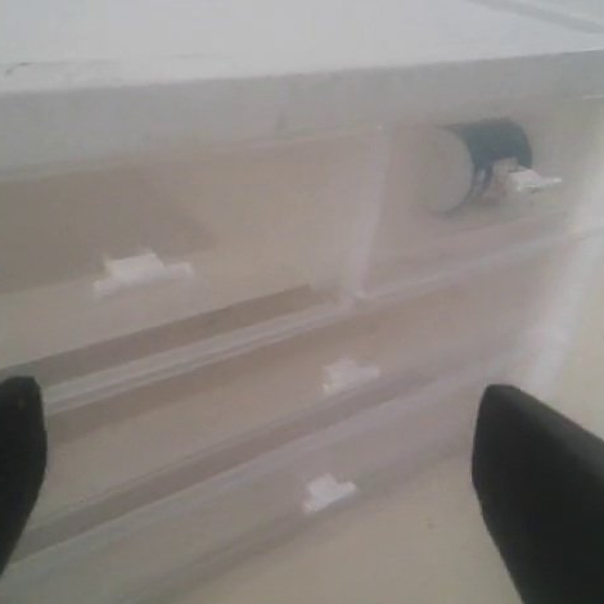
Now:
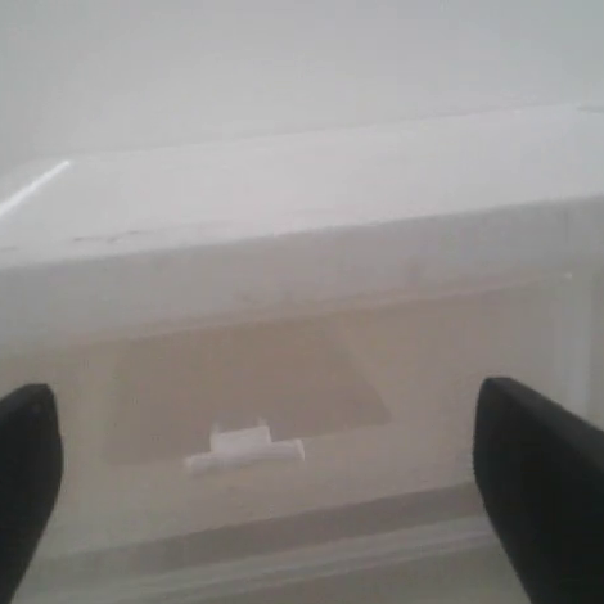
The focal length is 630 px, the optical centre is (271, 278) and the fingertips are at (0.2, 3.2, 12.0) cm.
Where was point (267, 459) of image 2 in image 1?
[163, 280]
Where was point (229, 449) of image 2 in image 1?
[127, 273]
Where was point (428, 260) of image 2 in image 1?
[292, 112]
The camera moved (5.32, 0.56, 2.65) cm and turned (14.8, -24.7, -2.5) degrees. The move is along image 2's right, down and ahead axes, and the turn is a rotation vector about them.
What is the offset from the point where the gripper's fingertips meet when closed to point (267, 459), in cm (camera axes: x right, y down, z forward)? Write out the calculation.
In image 1: (163, 280)
Lens distortion: small
Corrected for the turn = (163, 280) rotated by (-14.8, 24.7, 2.5) degrees = (438, 452)
Shift in x = 438 - 267 = 171 px
Pixels from centre = 438 - 271 = 167 px
Depth = (focal length * move right - pixels from centre * move ahead) / shift = (630 * 5.32 - 167 * 2.65) / 171 = (3351.6 - 442.55) / 171 = 2909.05 / 171 = 17.0 cm
Right of the camera = (x - centre x) * depth / focal length = (267 - 271) * 17.0 / 630 = -0.1 cm
Down from the camera = (y - centre y) * depth / focal length = (459 - 278) * 17.0 / 630 = 4.9 cm
From the fingertips = (right, down, depth) - fingertips = (-0.1, 4.9, 17.0) - (0.2, 3.2, 12.0) = (-0.3, 1.7, 5.0) cm
Would closing now pinch that exact spot? no
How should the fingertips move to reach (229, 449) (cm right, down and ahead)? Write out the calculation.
In image 1: (127, 273)
Lens distortion: small
Corrected for the turn = (127, 273) rotated by (-14.8, 24.7, 2.5) degrees = (401, 441)
Shift in x = 401 - 229 = 172 px
Pixels from centre = 401 - 271 = 130 px
Depth = (focal length * move right - pixels from centre * move ahead) / shift = (630 * 5.32 - 130 * 2.65) / 172 = (3351.6 - 344.5) / 172 = 3007.1 / 172 = 17.5 cm
Right of the camera = (x - centre x) * depth / focal length = (229 - 271) * 17.5 / 630 = -1.2 cm
Down from the camera = (y - centre y) * depth / focal length = (449 - 278) * 17.5 / 630 = 4.8 cm
From the fingertips = (right, down, depth) - fingertips = (-1.2, 4.8, 17.5) - (0.2, 3.2, 12.0) = (-1.4, 1.6, 5.5) cm
Would closing now pinch that exact spot? no
